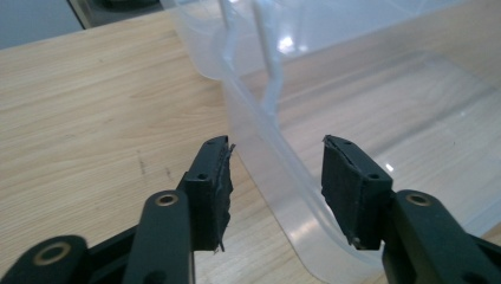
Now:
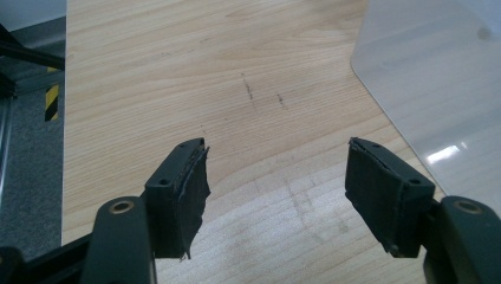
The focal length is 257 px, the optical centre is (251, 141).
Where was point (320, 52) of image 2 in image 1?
[207, 127]
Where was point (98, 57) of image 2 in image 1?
[1, 142]
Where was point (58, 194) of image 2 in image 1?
out of view
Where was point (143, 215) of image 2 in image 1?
on the gripper
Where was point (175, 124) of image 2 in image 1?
[71, 204]
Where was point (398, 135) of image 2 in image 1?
[261, 196]
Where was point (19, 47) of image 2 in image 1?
out of view
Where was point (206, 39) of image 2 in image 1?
[109, 120]
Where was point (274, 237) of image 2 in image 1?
out of view
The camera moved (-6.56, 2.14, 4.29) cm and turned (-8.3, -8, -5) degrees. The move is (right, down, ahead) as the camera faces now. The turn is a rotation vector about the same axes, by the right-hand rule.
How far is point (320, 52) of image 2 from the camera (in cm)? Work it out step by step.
Match in image 1: (207, 127)
Lens distortion: small
Corrected for the turn = (207, 127) rotated by (8.3, 8, 5) degrees = (246, 87)
Shift in x = 246 - 320 = -74 px
Pixels from centre = 246 - 251 = -5 px
Depth = (focal length × move right - pixels from centre × move ahead) / shift = (257 × (-6.56) - (-5) × 4.29) / (-74) = (-1685.92 - (-21.45)) / (-74) = -1664.47 / (-74) = 22.5 cm
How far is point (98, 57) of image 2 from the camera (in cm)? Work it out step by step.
Match in image 1: (1, 142)
Lens distortion: small
Corrected for the turn = (1, 142) rotated by (8.3, 8, 5) degrees = (62, 88)
Shift in x = 62 - 98 = -36 px
Pixels from centre = 62 - 251 = -189 px
Depth = (focal length × move right - pixels from centre × move ahead) / shift = (257 × (-6.56) - (-189) × 4.29) / (-36) = (-1685.92 - (-810.81)) / (-36) = -875.11 / (-36) = 24.3 cm
